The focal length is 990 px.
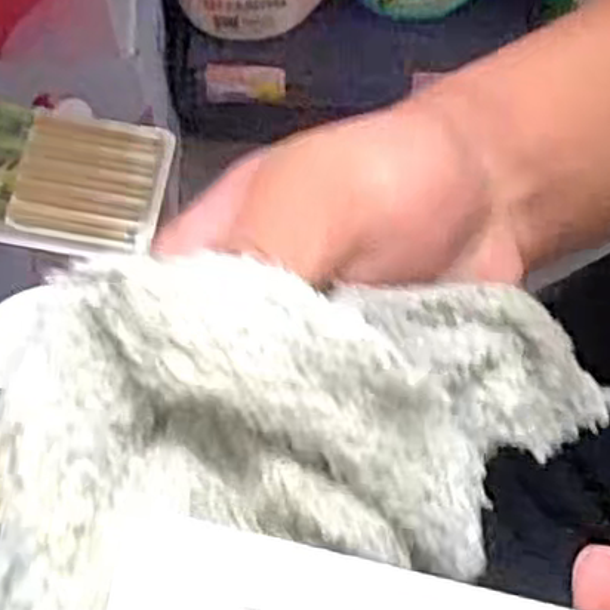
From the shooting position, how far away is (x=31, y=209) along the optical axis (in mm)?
702

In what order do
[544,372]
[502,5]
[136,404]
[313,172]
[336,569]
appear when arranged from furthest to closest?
1. [502,5]
2. [544,372]
3. [313,172]
4. [136,404]
5. [336,569]

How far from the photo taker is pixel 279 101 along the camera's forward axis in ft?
3.24

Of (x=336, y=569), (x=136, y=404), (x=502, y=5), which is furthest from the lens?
(x=502, y=5)

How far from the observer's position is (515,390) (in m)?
0.25

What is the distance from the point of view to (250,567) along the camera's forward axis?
184mm

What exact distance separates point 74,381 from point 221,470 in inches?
1.48

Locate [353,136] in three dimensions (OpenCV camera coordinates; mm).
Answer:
(11, -40, 243)

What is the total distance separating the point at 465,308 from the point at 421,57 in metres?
0.79

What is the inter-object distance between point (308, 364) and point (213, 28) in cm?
81.4

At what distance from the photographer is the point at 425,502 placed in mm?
235

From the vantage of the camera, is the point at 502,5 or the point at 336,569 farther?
the point at 502,5

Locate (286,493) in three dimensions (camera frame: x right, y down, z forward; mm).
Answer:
(-4, 40, 210)

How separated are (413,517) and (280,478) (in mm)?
38

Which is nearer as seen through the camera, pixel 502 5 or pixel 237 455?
pixel 237 455

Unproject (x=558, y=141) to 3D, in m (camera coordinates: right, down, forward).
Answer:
(0.073, -0.047, 0.294)

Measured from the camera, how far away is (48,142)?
2.384 ft

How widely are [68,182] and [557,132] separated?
0.48 m

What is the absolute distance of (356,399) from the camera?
0.22 meters

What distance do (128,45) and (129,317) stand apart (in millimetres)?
616

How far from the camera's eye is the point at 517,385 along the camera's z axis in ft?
0.81

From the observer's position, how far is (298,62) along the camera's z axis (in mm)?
979

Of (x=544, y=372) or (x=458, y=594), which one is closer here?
(x=458, y=594)
